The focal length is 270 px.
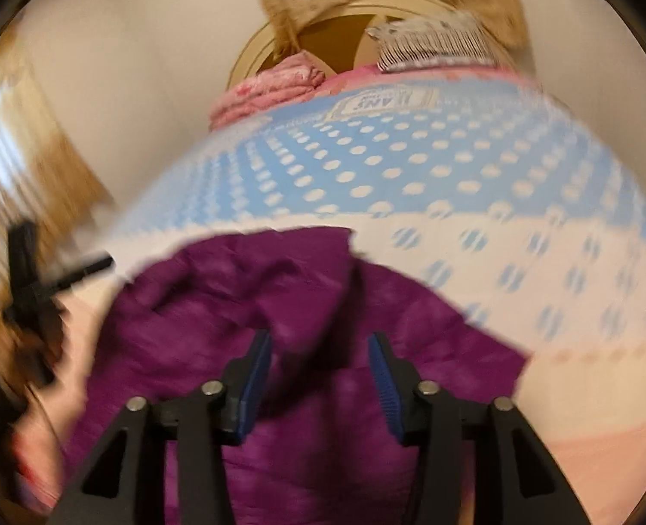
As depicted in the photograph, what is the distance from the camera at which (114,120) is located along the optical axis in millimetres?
1267

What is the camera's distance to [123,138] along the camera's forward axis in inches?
54.13

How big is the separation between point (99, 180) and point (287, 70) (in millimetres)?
1395

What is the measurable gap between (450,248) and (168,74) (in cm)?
234.0

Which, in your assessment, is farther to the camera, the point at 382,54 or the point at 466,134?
the point at 382,54

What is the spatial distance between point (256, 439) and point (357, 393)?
0.246 ft

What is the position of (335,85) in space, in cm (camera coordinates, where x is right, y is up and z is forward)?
(5.5, 74.7, 95.4)

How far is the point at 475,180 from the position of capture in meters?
0.271

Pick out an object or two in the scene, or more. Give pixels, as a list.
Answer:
- jacket [246,303]

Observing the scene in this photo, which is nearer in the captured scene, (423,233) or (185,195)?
(423,233)

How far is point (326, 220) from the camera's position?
1.013 feet

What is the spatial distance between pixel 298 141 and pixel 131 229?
1.746ft

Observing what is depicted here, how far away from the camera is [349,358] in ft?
0.572

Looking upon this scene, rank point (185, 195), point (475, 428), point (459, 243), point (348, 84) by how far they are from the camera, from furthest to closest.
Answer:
point (348, 84)
point (185, 195)
point (459, 243)
point (475, 428)

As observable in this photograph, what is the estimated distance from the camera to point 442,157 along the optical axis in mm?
325

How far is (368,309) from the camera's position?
195 millimetres

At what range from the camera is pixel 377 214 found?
28.6cm

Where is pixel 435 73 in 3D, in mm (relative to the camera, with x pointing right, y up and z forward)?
(405, 678, 721)
